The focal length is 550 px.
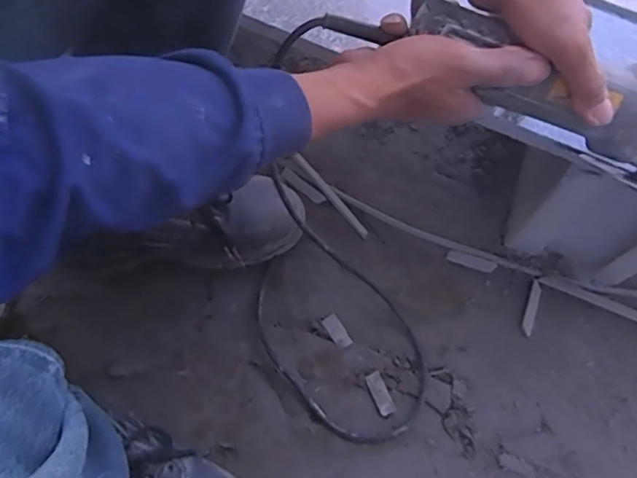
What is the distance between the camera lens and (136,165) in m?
0.287

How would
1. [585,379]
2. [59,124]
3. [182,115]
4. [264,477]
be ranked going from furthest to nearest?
[585,379] → [264,477] → [182,115] → [59,124]

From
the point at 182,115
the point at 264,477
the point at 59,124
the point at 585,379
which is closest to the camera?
the point at 59,124

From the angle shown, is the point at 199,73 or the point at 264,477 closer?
the point at 199,73

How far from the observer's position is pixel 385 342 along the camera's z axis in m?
0.619

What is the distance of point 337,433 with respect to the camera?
574 mm

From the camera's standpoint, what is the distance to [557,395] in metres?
0.608

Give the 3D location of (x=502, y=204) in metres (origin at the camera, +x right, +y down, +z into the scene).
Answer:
(0.244, -0.046, 0.733)

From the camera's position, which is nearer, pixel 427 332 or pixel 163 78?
pixel 163 78

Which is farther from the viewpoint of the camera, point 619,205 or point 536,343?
point 536,343

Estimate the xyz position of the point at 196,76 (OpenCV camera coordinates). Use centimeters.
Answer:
(-7.2, -9.6, 32.6)

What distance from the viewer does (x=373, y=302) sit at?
0.641 m

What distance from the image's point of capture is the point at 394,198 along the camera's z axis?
72.2 cm

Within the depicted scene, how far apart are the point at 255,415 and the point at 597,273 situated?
429 millimetres

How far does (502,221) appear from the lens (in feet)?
2.352

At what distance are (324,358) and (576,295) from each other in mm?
310

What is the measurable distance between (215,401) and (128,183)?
34.6 centimetres

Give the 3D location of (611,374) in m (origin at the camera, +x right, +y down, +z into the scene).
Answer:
(0.330, 0.152, 0.623)

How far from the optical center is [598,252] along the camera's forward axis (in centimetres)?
64.4

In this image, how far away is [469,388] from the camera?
23.77 inches

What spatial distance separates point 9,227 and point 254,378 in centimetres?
39.0

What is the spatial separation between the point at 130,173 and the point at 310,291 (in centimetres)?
37.8

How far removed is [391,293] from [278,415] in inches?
7.32
